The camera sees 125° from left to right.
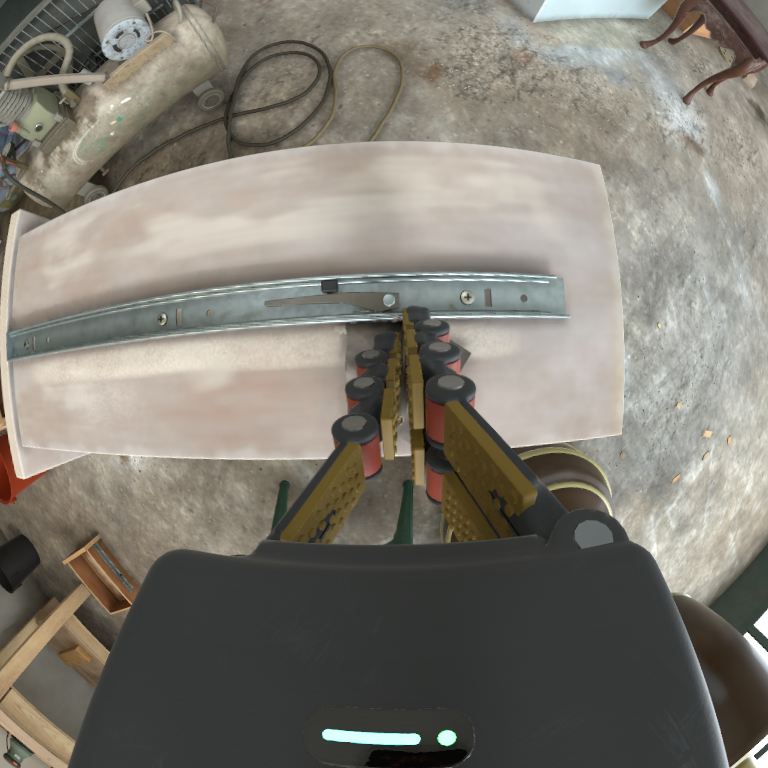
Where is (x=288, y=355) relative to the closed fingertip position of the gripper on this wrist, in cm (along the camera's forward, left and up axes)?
(2.4, 6.2, 0.5)

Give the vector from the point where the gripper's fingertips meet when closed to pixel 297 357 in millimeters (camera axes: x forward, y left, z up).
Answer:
(24, 57, 4)

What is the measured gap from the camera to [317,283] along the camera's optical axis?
0.186 m

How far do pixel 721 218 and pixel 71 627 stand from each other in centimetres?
332.5

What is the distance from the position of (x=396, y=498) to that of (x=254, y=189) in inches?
36.86

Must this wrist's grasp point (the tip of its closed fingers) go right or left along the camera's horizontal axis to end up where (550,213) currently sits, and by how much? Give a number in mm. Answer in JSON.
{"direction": "right", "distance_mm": 96}

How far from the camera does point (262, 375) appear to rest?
0.635 ft

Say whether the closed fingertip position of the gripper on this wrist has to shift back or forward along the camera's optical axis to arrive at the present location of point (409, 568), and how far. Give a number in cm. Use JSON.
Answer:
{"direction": "back", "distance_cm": 11.9}

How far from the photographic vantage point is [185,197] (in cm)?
18.2

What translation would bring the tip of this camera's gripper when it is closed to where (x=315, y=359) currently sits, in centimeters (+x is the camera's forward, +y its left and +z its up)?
(2.5, 4.7, 0.3)

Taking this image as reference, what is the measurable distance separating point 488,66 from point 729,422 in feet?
5.484

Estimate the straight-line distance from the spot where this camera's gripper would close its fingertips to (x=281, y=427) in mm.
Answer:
82

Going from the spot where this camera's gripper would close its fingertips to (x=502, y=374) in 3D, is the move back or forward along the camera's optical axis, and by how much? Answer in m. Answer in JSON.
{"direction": "forward", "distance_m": 0.028}

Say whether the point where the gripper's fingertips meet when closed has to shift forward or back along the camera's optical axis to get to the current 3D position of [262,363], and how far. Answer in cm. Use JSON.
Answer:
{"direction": "forward", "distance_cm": 2.4}

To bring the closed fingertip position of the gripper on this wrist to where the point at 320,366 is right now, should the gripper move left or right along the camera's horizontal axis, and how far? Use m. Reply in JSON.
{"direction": "left", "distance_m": 0.044}

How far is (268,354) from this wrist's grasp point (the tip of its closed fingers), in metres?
0.078

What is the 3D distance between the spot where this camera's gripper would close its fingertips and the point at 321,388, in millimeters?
53

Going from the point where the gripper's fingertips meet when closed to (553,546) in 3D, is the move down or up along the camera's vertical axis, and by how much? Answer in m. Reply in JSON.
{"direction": "down", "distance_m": 0.037}

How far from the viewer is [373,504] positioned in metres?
0.996

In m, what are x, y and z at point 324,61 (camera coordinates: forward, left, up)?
(0.755, 0.184, 0.995)
